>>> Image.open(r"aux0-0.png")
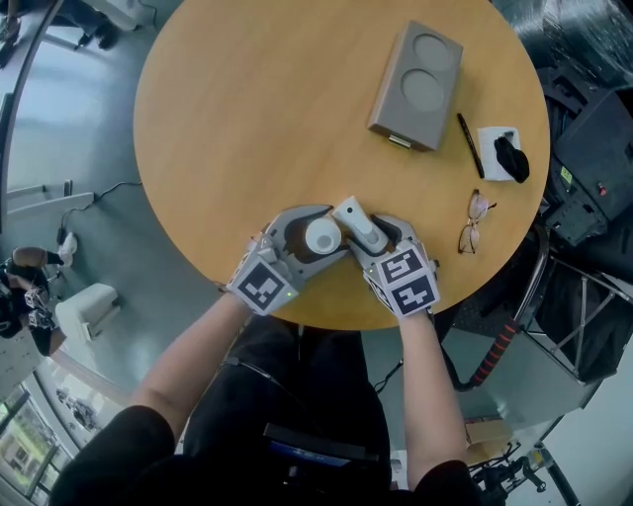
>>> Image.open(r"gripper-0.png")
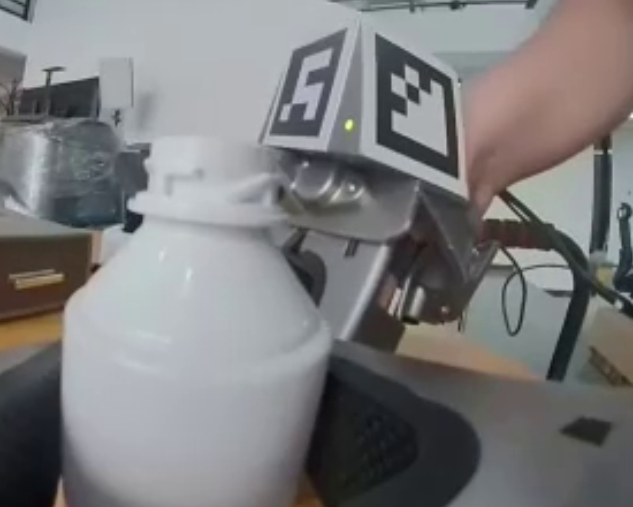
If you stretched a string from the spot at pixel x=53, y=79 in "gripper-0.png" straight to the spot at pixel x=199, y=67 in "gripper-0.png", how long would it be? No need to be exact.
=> From the spot at pixel x=53, y=79 in "gripper-0.png" to the spot at pixel x=199, y=67 in "gripper-0.png" it is 2.20m.
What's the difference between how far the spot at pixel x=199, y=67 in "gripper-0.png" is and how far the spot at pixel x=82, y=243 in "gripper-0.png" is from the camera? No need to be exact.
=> The offset in depth of the spot at pixel x=199, y=67 in "gripper-0.png" relative to the spot at pixel x=82, y=243 in "gripper-0.png" is 2.57m.
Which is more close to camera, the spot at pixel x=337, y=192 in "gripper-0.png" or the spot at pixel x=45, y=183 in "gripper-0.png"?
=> In the comparison between the spot at pixel x=337, y=192 in "gripper-0.png" and the spot at pixel x=45, y=183 in "gripper-0.png", the closer to the camera is the spot at pixel x=337, y=192 in "gripper-0.png".
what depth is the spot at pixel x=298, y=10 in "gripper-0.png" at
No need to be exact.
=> Looking through the camera, the spot at pixel x=298, y=10 in "gripper-0.png" is about 2.66m away.
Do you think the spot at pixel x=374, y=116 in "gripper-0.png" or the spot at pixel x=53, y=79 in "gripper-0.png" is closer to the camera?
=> Looking at the spot at pixel x=374, y=116 in "gripper-0.png" and the spot at pixel x=53, y=79 in "gripper-0.png", the camera sits closer to the spot at pixel x=374, y=116 in "gripper-0.png".
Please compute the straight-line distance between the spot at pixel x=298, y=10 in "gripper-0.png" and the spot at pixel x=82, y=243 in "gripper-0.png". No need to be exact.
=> The distance of the spot at pixel x=298, y=10 in "gripper-0.png" from the spot at pixel x=82, y=243 in "gripper-0.png" is about 3.17m.
